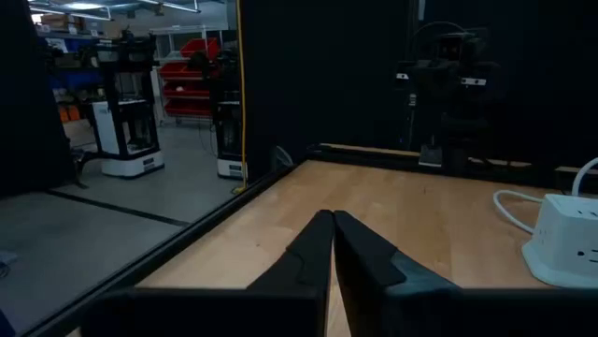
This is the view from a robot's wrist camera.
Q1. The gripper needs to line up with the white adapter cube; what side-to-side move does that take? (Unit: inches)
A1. 11.3 in right

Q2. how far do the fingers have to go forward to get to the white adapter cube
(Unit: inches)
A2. 7.8 in

